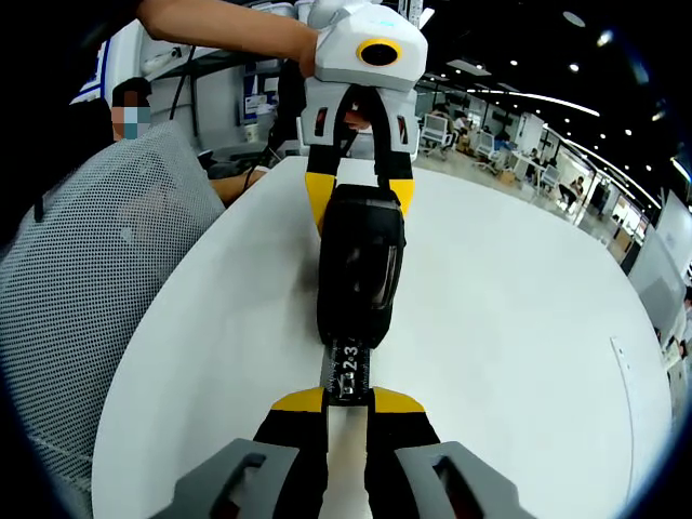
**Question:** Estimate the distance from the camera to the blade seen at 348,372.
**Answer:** 0.122 m

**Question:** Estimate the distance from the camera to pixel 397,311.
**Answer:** 0.178 m

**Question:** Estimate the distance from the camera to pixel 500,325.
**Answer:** 0.173 m

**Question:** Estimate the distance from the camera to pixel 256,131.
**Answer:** 0.885 m

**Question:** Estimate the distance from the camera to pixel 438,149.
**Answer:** 3.548 m

